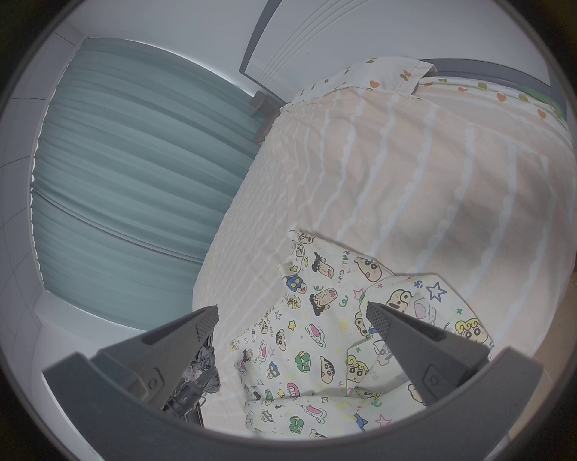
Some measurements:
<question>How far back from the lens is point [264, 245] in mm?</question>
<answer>552 mm.</answer>
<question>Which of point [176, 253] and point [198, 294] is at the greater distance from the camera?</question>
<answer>Point [176, 253].</answer>
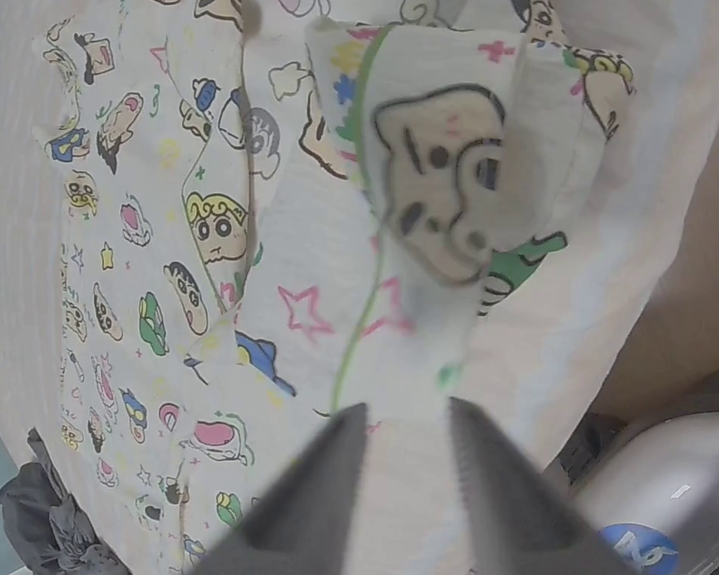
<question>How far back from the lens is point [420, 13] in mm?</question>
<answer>132 mm.</answer>
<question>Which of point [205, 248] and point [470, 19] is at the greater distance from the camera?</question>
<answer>Point [205, 248].</answer>
